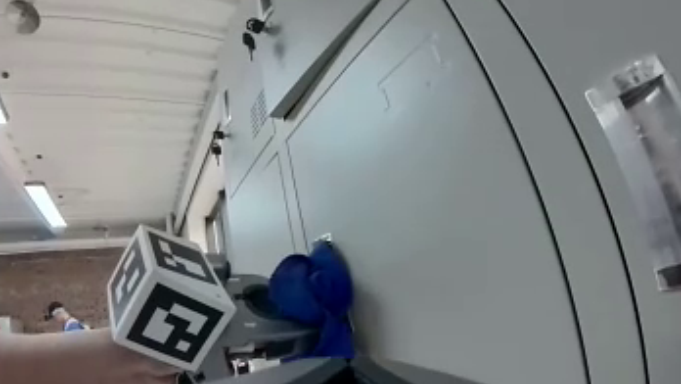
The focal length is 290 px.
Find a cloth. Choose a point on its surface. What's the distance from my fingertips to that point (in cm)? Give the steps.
Where the fingertips would meet: at (331, 353), depth ≈ 10.7 cm
Cloth: at (312, 285), depth ≈ 26.3 cm
Forward = object depth − fingertip depth = 26.3 − 10.7 = 15.6 cm
Right of the fingertips ≈ -2.7 cm
Down from the fingertips ≈ 1.1 cm
Straight-line distance = √(forward² + right² + down²) = √(15.6² + (-2.7)² + 1.1²) = 15.9 cm
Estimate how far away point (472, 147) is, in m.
0.179
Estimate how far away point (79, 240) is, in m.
3.432
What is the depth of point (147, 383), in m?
0.200
